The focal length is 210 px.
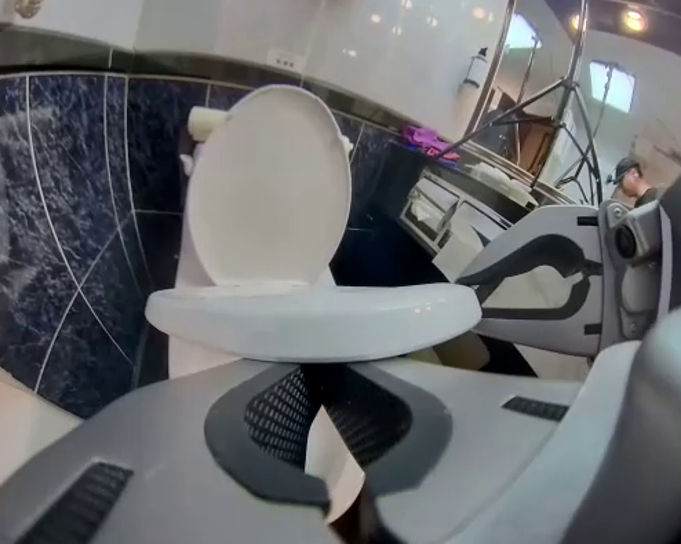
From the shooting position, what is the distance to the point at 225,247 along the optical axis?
0.41 meters

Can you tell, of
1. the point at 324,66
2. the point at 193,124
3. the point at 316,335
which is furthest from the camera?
the point at 324,66

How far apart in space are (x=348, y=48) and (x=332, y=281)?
0.68 m

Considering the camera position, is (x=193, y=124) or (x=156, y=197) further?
(x=156, y=197)

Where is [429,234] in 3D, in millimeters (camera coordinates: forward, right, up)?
(548, 245, 97)

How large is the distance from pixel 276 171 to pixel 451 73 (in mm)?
742

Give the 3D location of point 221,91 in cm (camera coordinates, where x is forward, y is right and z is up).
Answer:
(35.2, -29.7, 45.0)

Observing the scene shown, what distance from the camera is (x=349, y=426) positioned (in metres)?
0.10

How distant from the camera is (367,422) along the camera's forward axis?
0.08 metres

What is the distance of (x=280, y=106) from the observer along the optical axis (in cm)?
31.0

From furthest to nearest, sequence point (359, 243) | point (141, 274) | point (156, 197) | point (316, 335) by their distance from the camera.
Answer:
point (359, 243), point (141, 274), point (156, 197), point (316, 335)

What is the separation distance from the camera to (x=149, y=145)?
36.3 cm

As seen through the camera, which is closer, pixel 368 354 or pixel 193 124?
pixel 368 354

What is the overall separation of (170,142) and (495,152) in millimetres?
1197

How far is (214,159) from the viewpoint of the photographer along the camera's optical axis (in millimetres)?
306

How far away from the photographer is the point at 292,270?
1.677ft

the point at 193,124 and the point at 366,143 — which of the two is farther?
the point at 366,143

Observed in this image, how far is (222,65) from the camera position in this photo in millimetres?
305

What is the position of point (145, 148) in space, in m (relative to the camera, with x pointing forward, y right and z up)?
(0.362, -0.535, 0.323)

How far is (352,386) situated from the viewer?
90 millimetres

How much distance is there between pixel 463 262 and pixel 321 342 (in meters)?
0.48

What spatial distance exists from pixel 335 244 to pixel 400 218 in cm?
25.5

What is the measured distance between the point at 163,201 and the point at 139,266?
0.27 meters
